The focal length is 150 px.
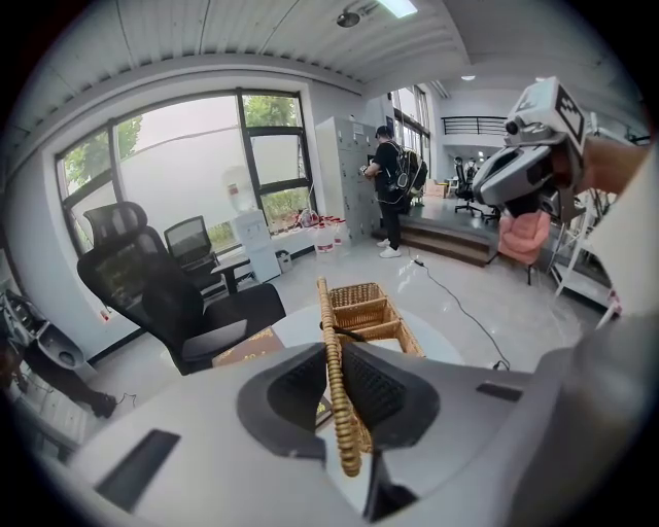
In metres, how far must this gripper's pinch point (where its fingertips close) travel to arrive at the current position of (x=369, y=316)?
0.242

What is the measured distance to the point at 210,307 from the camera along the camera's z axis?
2.558ft

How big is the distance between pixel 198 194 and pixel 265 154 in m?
1.062

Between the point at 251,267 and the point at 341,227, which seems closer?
the point at 251,267

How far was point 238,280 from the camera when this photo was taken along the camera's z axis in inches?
73.75

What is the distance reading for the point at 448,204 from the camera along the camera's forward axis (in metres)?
3.402

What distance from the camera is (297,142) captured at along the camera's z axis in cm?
204.7

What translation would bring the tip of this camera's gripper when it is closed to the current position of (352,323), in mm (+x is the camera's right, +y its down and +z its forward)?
(41, 81, 218)

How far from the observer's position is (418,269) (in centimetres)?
169.0

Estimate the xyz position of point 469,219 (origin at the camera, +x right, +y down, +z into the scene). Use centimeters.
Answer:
(256.3, -81.0, 224.4)

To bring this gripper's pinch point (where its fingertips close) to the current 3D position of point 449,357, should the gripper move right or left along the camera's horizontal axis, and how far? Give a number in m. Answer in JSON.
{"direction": "right", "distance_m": 0.245}

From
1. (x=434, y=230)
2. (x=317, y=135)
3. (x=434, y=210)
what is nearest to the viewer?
(x=317, y=135)

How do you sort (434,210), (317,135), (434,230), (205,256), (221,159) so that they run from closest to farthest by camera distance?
(205,256)
(221,159)
(317,135)
(434,230)
(434,210)

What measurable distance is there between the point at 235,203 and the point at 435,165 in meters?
6.336

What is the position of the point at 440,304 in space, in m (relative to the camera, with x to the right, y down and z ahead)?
(0.979, 0.367, 1.191)

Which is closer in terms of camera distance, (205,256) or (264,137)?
(205,256)

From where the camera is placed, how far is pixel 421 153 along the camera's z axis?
4.070 m

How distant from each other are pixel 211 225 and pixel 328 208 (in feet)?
5.726

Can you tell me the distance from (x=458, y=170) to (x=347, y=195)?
248.0 centimetres

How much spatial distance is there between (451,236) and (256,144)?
3.054 metres

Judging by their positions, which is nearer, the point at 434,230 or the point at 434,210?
the point at 434,230

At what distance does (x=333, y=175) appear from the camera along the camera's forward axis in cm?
202.4

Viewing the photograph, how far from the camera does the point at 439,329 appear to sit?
98.7cm

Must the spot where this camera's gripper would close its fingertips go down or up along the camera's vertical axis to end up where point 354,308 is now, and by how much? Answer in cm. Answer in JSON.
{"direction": "down", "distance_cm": 4.1}

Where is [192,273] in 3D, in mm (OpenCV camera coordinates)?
(-1489, 108, 1330)

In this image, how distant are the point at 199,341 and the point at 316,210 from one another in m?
2.529

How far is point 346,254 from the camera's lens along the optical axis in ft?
7.373
